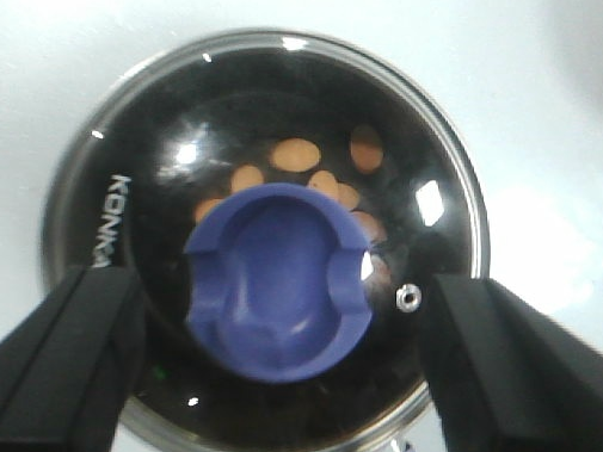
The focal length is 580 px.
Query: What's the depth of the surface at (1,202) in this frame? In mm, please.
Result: About 303 mm.
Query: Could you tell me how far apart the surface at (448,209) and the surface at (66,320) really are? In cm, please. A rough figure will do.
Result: About 17 cm.
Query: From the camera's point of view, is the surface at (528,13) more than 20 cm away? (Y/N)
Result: Y.
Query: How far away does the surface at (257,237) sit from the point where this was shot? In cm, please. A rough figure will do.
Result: About 18 cm.
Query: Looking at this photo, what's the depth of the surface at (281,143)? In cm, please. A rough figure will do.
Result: About 30 cm.
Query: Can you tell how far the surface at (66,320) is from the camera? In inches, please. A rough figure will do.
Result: About 4 in.
